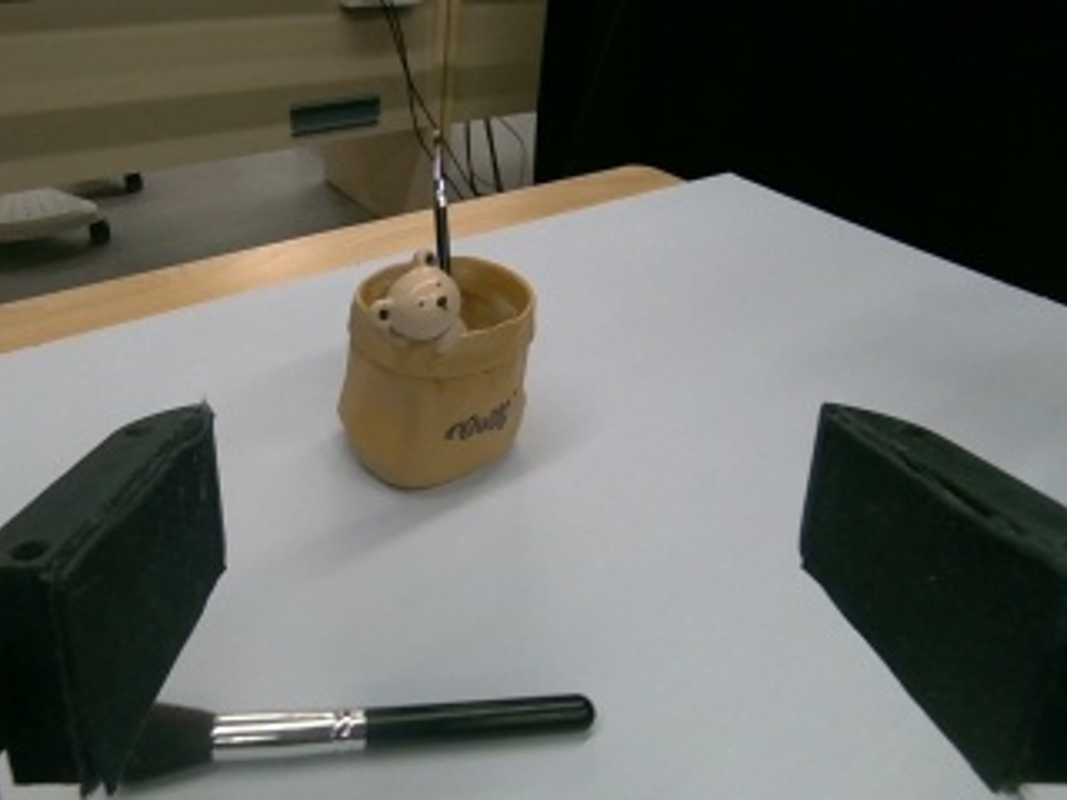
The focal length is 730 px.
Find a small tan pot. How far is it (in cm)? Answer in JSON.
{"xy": [428, 405], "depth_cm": 29.0}
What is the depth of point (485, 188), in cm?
197.5
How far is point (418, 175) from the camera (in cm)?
179.4
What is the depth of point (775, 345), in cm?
43.4
